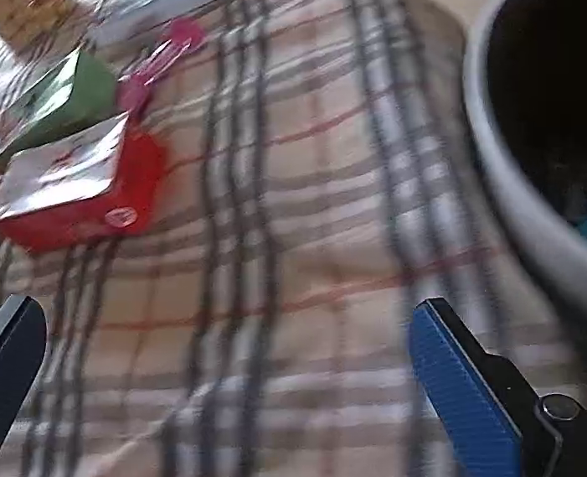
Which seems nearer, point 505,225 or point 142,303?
point 505,225

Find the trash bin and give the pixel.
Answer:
(531, 172)

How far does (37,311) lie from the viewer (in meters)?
0.104

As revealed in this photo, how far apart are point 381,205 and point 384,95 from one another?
0.156ft

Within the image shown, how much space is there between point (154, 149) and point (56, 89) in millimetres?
79

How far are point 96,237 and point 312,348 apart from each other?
0.401 ft

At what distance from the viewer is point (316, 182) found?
194 millimetres

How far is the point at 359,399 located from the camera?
14.5cm

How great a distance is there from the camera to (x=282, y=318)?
175 millimetres

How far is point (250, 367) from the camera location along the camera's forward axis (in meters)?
0.167

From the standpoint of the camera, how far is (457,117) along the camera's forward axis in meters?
0.183

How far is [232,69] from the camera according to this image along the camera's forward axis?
10.13 inches

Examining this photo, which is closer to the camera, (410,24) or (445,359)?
(445,359)

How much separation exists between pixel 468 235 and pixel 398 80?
75 millimetres

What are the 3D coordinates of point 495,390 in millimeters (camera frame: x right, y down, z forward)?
(36, 27, 84)

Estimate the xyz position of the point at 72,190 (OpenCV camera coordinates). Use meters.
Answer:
(-0.095, -0.019, 0.208)

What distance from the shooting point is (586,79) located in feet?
0.707

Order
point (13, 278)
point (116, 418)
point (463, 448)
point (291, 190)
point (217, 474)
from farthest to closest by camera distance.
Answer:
point (13, 278) → point (291, 190) → point (116, 418) → point (217, 474) → point (463, 448)
